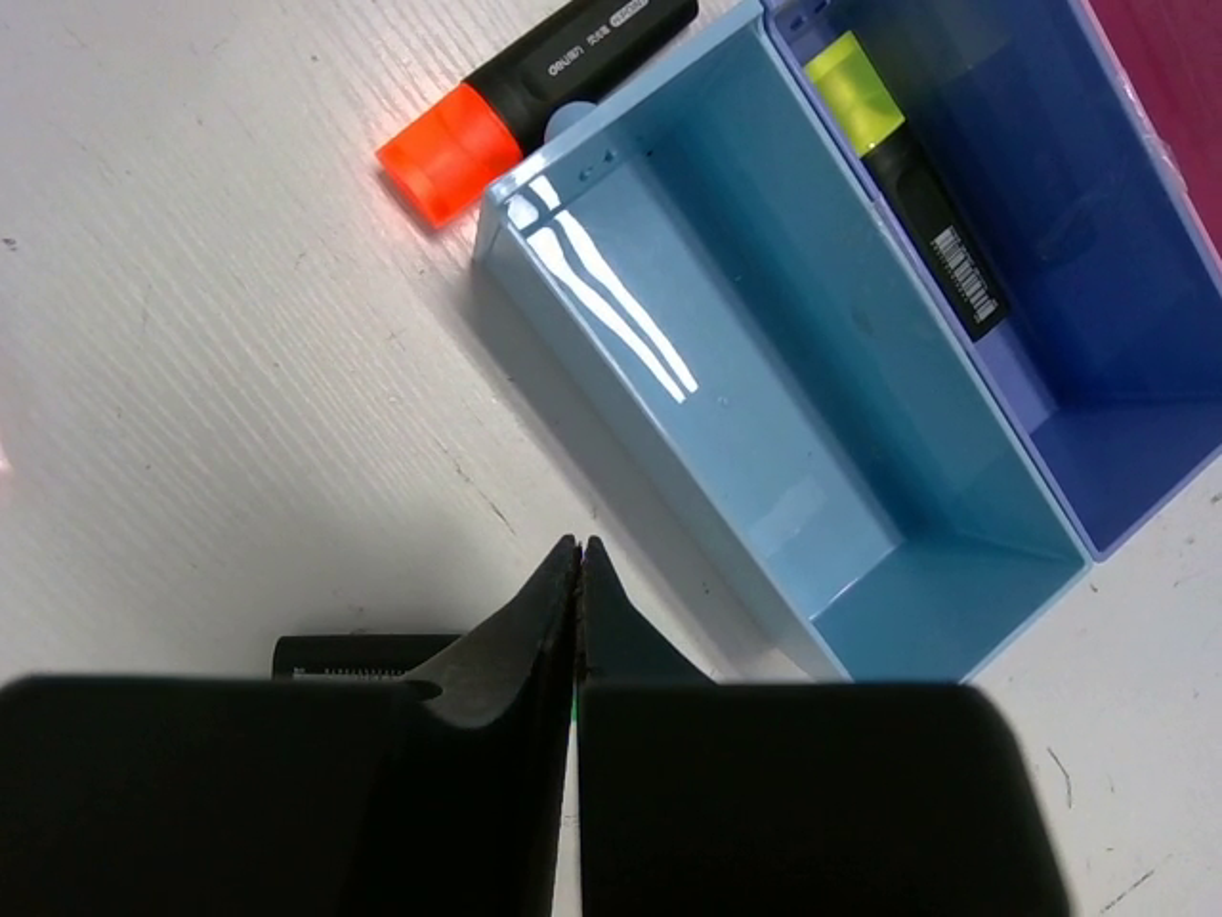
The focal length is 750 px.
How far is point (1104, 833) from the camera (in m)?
0.302
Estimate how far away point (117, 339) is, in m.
0.205
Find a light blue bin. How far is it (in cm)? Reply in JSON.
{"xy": [694, 247], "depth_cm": 23.5}
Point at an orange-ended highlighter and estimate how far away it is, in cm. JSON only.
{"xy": [583, 52], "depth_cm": 21.2}
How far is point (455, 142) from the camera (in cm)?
20.6
